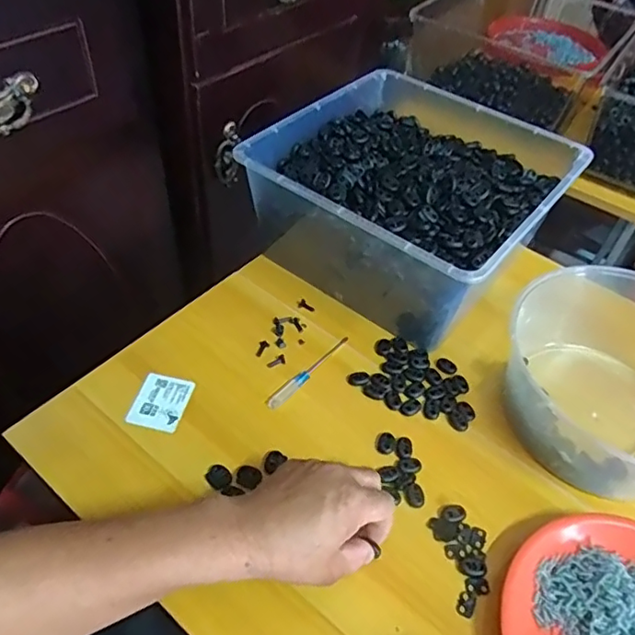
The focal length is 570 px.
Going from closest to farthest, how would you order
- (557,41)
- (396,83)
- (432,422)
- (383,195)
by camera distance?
(432,422) → (383,195) → (396,83) → (557,41)

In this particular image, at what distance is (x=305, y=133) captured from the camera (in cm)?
68.9

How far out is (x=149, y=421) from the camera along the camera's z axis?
537 millimetres

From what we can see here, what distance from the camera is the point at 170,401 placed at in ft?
1.81

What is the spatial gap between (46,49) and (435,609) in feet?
1.91

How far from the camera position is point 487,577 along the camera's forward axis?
459 mm

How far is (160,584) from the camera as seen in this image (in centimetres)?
36.6

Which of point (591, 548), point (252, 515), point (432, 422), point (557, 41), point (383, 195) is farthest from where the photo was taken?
point (557, 41)

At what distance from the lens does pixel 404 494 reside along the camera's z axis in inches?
19.69

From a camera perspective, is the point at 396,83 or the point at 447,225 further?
the point at 396,83

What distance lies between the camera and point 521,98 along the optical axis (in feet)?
3.39

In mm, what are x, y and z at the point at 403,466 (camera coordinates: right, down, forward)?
(79, 137, 520)

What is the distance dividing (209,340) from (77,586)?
0.29 m

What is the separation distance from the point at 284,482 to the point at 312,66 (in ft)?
1.97

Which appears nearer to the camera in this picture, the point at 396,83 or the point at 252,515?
the point at 252,515

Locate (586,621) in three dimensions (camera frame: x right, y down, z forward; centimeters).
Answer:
(20.6, 23.3, 43.4)

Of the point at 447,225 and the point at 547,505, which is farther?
the point at 447,225

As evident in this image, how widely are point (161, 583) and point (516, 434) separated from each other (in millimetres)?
361

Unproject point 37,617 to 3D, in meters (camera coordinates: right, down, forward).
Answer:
(-0.167, 0.178, 0.337)

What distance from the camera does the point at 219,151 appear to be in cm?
72.0

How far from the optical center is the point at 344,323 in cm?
64.0

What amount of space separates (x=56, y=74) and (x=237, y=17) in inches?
8.41

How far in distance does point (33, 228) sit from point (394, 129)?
0.46 metres
